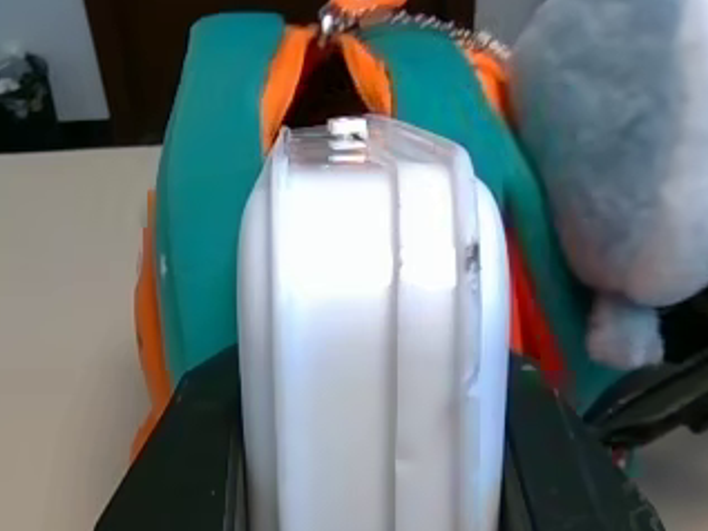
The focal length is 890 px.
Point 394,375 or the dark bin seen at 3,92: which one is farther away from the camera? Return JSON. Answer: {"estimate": "dark bin seen at 3,92"}
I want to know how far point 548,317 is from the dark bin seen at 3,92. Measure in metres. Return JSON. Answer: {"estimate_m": 2.279}
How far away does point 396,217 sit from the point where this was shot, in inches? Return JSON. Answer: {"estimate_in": 3.7}
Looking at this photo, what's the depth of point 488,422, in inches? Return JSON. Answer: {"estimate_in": 3.5}
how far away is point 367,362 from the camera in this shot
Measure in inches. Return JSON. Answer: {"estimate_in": 3.5}
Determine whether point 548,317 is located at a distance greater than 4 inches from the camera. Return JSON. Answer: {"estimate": true}
